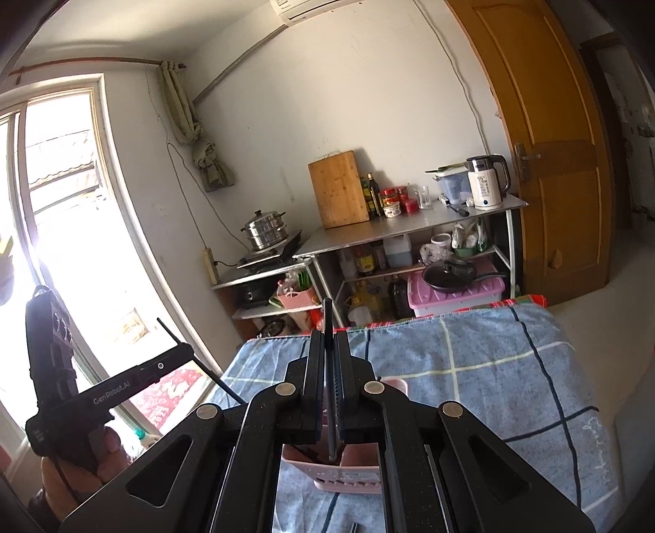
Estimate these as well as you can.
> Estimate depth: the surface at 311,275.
Approx. 1.32 m
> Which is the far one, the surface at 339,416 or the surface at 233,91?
The surface at 233,91
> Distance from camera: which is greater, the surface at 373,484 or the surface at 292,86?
The surface at 292,86
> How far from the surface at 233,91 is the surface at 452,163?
Approx. 1.57 m
